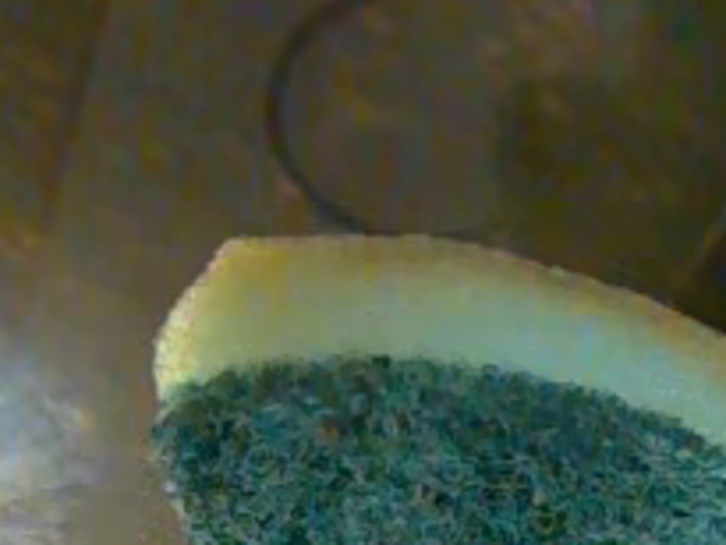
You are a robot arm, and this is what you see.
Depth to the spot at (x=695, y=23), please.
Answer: 15.2 centimetres
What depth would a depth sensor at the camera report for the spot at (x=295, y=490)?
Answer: 8.2 centimetres
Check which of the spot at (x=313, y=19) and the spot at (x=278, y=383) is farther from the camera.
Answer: the spot at (x=313, y=19)
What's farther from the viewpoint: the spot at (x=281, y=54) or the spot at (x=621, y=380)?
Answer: the spot at (x=281, y=54)
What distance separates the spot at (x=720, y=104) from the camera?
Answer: 15.4 centimetres
